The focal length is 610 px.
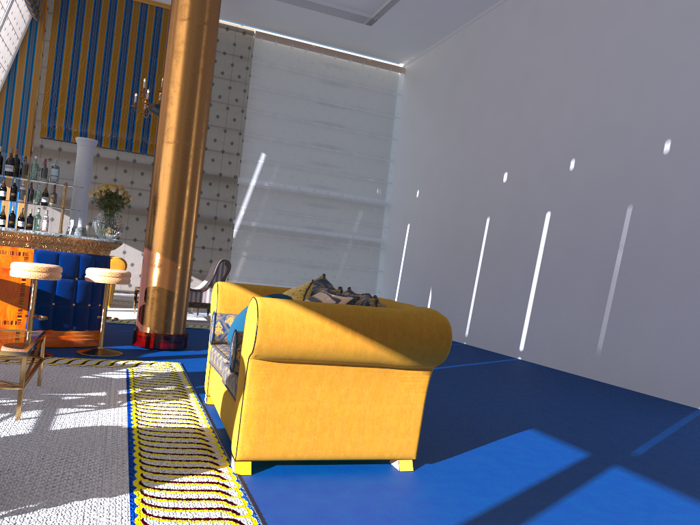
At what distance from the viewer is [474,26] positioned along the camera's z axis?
36.3 ft

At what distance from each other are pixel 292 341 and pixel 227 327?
4.33 ft

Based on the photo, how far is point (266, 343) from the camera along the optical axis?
2.68 m

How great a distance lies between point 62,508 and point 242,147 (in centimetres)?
1116

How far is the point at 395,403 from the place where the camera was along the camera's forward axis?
3060 millimetres

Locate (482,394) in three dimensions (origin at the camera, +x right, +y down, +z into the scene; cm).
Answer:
(111, 116, 563)

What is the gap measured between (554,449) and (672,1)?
5.68m

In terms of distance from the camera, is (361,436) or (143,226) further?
(143,226)

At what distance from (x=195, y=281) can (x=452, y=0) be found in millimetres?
7244

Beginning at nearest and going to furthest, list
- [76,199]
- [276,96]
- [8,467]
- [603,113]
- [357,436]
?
[8,467] → [357,436] → [76,199] → [603,113] → [276,96]

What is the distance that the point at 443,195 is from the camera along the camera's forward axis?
11.5 metres

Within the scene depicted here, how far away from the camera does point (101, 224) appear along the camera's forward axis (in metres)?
5.91

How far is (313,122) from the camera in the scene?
13057 millimetres

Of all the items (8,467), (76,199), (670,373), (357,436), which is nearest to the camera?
(8,467)

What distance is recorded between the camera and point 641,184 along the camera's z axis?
7.07 metres

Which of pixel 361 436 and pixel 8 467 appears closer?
pixel 8 467

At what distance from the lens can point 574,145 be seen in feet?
27.0

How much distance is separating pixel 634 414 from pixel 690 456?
1330 millimetres

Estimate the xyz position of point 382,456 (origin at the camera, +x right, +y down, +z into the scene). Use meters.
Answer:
(0.10, 0.95, 3.08)

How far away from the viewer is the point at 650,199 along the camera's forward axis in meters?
6.93

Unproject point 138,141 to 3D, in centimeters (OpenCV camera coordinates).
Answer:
(-439, -250, 1184)

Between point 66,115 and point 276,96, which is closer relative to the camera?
point 66,115

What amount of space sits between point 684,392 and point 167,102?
609 cm
